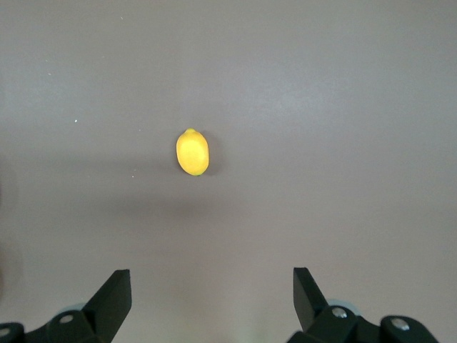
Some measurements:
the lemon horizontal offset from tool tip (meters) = left 0.055
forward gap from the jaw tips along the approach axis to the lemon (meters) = 0.358
